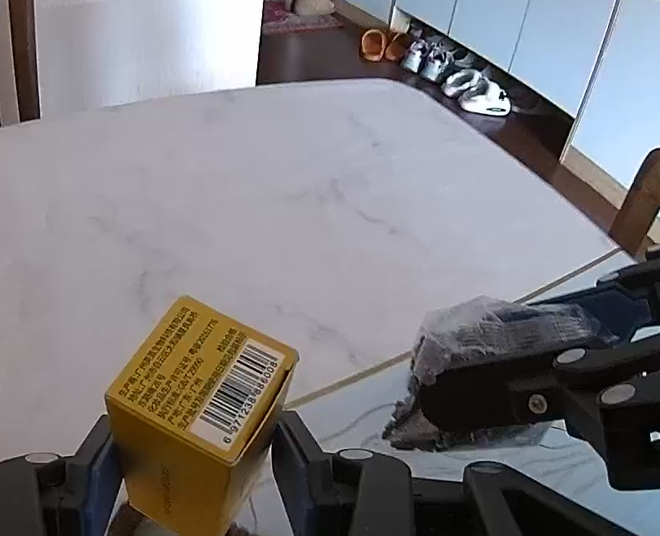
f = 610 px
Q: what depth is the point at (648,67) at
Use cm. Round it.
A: The point at (648,67) appears at a camera distance of 169 centimeters.
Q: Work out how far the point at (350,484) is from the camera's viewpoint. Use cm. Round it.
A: From the viewpoint of this photo, the point at (350,484) is 10 centimeters away.
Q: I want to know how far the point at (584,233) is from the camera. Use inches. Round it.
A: The distance between the lens and the point at (584,233) is 18 inches.
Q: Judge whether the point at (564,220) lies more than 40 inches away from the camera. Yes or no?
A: no
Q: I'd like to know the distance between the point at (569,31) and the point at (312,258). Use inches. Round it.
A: The distance of the point at (569,31) from the point at (312,258) is about 75 inches.
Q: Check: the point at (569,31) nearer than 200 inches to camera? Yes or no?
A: yes
